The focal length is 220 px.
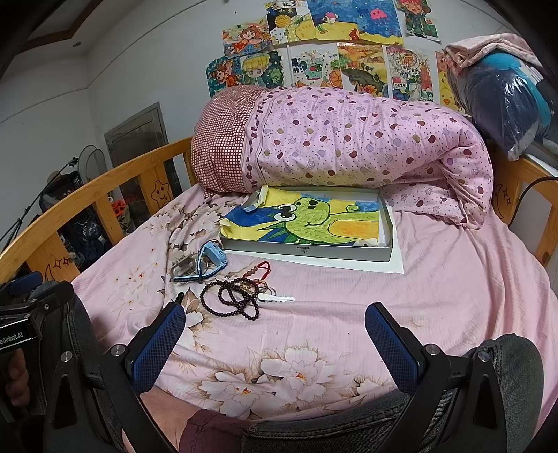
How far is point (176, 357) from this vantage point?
0.24m

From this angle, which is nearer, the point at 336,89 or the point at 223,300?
the point at 223,300

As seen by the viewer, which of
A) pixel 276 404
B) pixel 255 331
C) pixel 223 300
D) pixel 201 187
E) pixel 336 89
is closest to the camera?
pixel 276 404

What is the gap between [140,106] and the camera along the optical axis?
1.20 meters

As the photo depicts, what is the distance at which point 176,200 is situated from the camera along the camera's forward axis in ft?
2.09

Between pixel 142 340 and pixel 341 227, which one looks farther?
pixel 341 227

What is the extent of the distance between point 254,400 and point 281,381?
39 mm

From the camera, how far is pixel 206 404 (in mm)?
185

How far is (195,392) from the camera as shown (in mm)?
196

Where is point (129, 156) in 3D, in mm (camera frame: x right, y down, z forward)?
(-1331, -782, 1504)

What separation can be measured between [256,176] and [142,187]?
0.37 meters

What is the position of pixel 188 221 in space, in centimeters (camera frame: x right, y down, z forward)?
(-24.1, -6.0, 55.6)

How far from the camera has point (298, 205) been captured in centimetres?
55.7

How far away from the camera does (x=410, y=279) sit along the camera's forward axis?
300 millimetres

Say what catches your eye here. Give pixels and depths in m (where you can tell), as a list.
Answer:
- red-corded charm (260, 270): 0.384 m
- blue watch (209, 258): 0.419 m
- shallow grey box (307, 249): 0.383 m
- white clip (276, 298): 0.321 m
- dark bead necklace (230, 300)
- rolled pink quilt (349, 139): 0.442 m

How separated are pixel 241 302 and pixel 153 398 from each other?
19.9 cm

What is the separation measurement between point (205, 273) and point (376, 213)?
0.41 metres

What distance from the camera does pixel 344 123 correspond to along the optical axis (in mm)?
459
